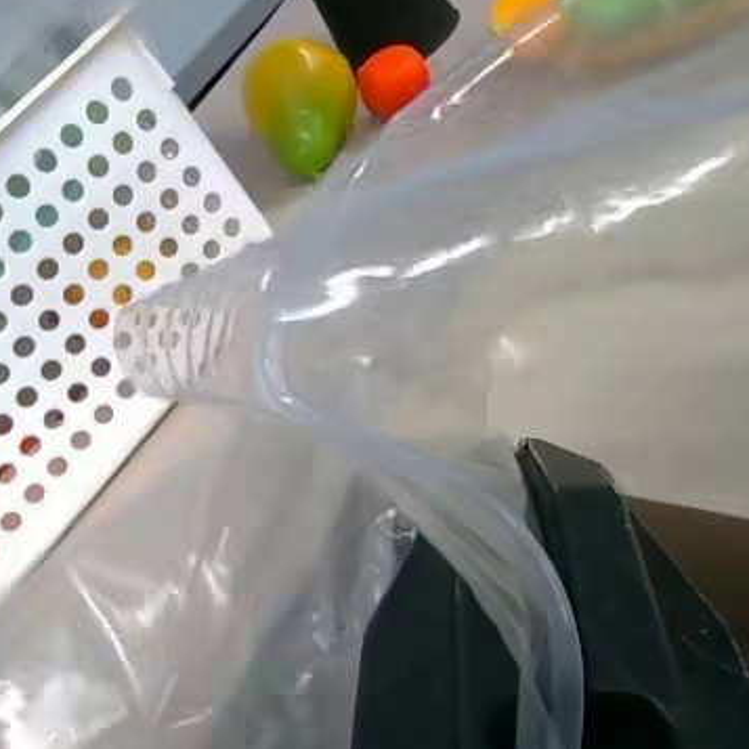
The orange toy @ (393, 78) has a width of 1.6 in.
